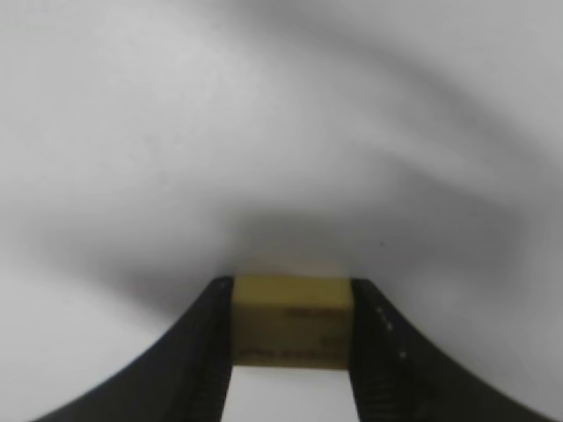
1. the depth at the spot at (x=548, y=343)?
0.12 m
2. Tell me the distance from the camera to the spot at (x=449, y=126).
0.10 m
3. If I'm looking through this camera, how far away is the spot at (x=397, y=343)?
0.08 m
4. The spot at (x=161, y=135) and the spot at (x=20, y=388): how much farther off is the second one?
0.03 m
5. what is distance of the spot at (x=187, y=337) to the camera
0.09 m
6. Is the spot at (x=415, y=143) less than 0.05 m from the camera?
no
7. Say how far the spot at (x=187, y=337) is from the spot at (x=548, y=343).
0.10 m
